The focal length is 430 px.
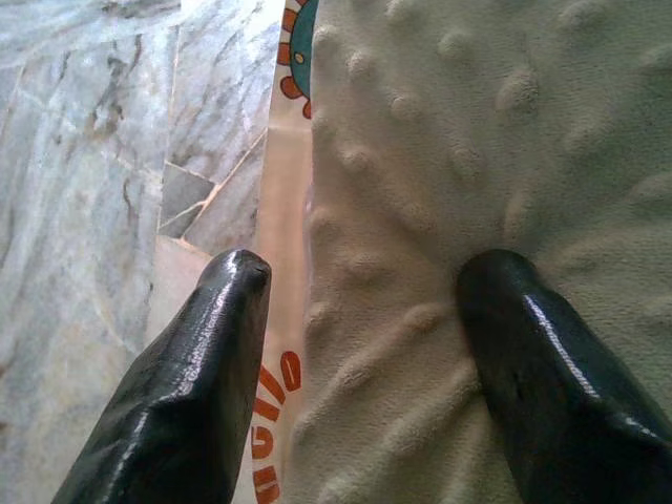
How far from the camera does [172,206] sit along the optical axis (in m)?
0.63

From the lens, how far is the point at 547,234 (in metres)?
0.09

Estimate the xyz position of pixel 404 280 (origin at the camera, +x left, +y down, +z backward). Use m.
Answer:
(-0.015, 0.007, -0.101)

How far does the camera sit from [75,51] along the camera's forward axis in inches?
33.19

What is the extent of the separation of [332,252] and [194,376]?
0.171 ft

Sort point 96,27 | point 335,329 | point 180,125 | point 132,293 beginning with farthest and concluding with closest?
point 96,27, point 180,125, point 132,293, point 335,329

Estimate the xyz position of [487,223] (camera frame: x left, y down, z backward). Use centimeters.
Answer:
(-3.4, -0.7, -10.0)

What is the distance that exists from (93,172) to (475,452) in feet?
2.50

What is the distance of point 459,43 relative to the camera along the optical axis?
0.10 meters

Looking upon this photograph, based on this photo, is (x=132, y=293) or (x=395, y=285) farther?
(x=132, y=293)

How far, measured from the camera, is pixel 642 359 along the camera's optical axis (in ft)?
0.27

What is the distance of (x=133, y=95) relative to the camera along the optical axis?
75.6 cm

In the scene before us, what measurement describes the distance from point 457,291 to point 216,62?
0.78 meters

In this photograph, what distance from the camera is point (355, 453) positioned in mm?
83

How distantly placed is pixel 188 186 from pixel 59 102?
1.203 ft

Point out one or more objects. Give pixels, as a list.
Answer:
- printed orange-and-teal tag (275,345)

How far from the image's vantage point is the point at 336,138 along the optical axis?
0.366ft

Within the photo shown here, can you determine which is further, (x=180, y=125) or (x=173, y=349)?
(x=180, y=125)
